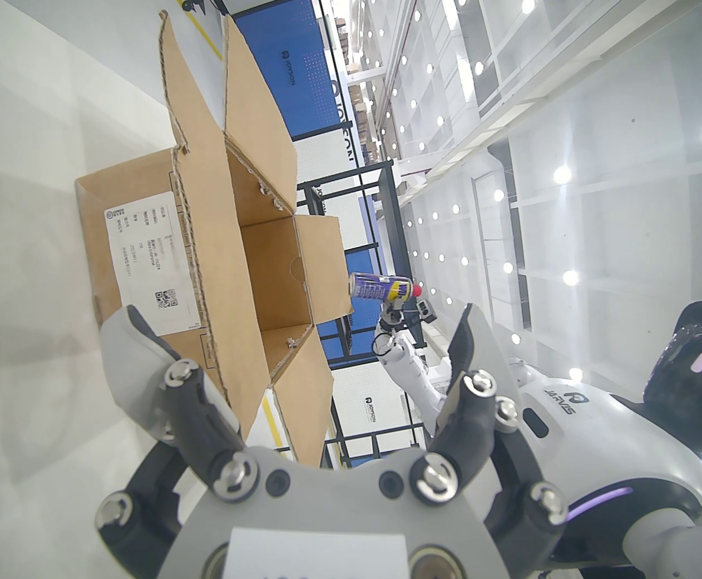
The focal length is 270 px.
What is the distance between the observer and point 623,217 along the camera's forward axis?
11.517ft

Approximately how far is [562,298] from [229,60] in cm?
554.8

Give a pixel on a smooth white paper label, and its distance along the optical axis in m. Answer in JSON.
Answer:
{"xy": [149, 263], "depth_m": 0.234}

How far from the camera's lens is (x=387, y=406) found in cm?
356.6

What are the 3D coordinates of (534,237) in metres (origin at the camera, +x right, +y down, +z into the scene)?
(3.173, -0.903, 4.670)

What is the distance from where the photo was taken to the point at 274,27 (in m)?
2.802

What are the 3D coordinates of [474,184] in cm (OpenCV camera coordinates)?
(249.0, -211.5, 545.6)

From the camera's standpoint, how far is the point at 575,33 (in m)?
2.953

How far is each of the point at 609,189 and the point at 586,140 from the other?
764 mm

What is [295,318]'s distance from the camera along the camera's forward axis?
0.550 metres

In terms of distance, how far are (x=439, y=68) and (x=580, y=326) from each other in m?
5.126

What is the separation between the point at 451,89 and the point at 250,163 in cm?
605.1

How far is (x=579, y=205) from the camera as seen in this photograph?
3.958 m

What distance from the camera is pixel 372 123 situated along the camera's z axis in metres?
6.151

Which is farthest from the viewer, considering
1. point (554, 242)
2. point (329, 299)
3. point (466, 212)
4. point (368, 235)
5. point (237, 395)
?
point (466, 212)

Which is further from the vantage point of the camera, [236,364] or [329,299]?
[329,299]

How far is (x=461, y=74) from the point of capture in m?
4.527

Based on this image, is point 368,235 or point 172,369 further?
point 368,235
